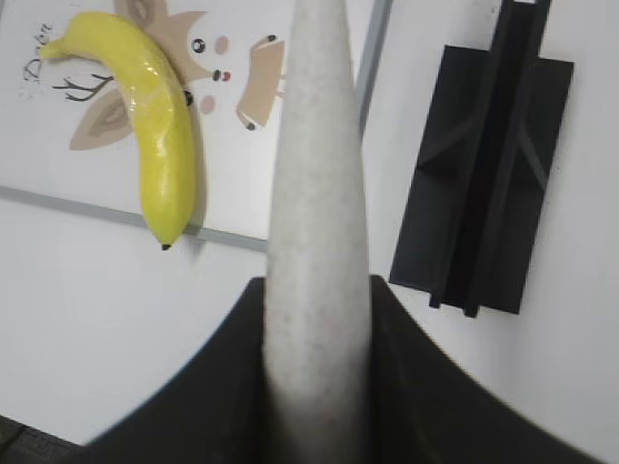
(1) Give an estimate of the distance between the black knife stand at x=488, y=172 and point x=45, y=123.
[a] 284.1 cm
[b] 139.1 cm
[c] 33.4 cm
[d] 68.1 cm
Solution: c
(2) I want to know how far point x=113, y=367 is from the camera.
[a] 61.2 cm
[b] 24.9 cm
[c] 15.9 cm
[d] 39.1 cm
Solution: d
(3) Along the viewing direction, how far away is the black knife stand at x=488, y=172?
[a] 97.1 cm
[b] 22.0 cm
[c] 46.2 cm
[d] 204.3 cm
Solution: b
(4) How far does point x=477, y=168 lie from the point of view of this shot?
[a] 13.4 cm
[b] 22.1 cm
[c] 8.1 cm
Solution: b
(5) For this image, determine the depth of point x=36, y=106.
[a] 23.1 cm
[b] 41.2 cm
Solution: b
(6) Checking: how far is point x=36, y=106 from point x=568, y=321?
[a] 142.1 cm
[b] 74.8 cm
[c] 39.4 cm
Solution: c
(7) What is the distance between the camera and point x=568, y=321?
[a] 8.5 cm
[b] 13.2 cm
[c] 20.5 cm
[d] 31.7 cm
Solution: d
